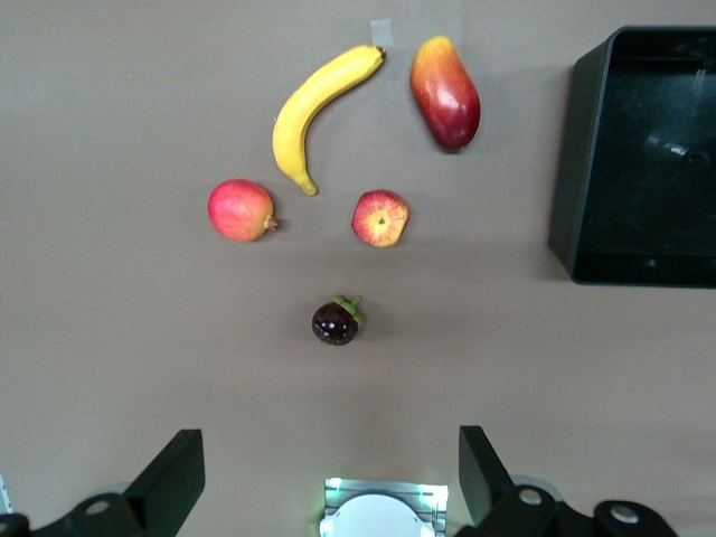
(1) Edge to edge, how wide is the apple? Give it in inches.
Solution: 2.5 inches
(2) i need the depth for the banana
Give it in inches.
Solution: 19.8 inches
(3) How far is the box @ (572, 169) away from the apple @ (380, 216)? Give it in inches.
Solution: 8.4 inches
